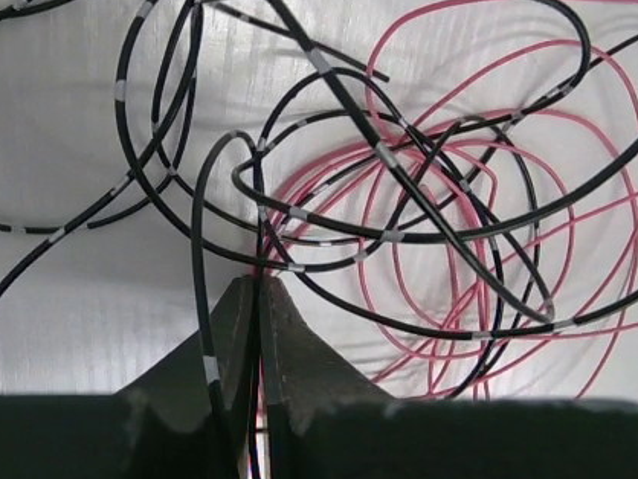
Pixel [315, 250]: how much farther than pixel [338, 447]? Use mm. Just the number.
114
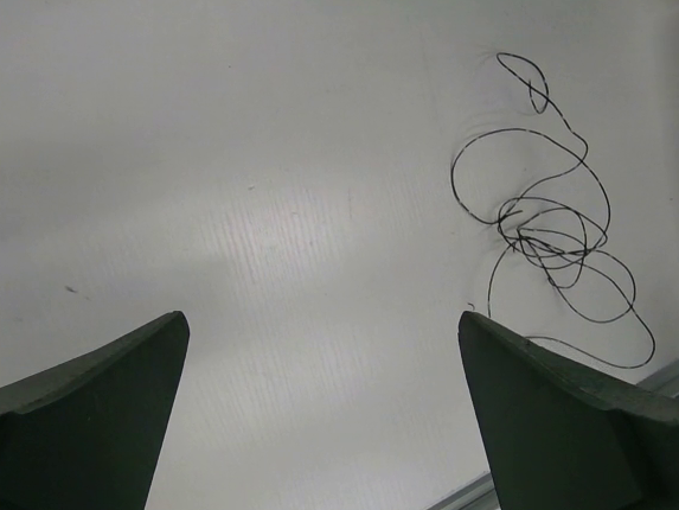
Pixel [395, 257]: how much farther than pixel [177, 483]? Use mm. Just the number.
66
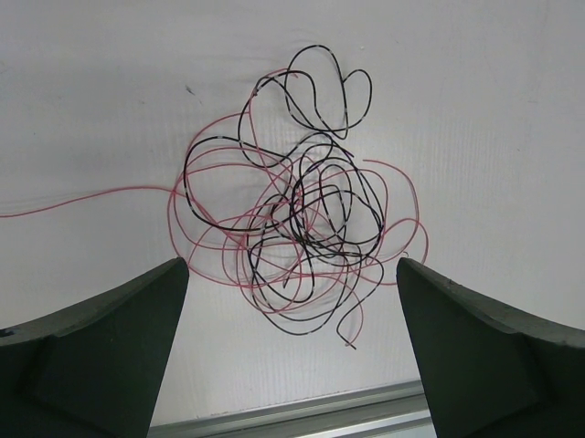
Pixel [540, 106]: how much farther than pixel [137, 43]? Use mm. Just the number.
78
